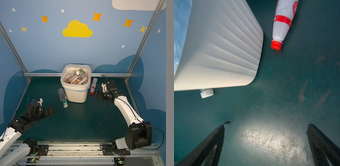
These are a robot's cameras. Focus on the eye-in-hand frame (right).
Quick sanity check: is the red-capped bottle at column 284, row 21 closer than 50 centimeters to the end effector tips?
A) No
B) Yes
B
